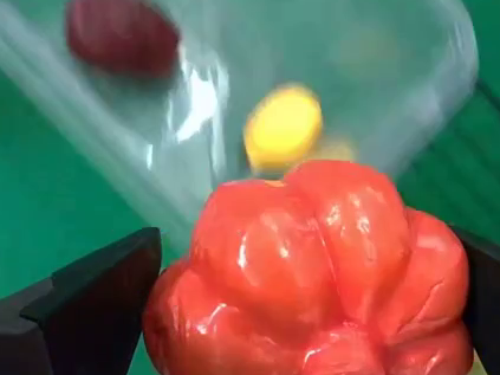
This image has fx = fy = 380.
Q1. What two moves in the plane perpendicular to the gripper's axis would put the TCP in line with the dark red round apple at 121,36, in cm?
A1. Move the gripper 10.6 cm left and 5.9 cm up.

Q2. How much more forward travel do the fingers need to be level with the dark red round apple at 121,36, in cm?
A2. Still 16.8 cm.

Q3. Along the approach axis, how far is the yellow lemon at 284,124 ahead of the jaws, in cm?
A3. Roughly 18.5 cm.

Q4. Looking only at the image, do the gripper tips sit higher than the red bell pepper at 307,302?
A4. Yes.

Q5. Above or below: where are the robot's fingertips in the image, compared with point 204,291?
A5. In the image, the robot's fingertips are above point 204,291.

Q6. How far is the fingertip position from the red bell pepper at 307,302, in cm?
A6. Around 3.5 cm, I'd say.

